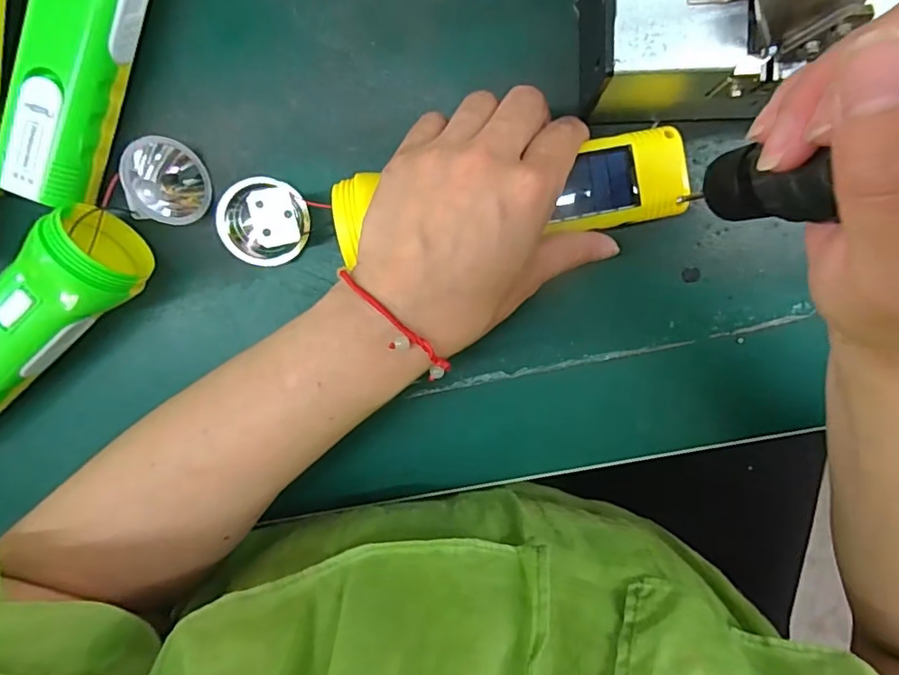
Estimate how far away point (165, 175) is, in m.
0.278
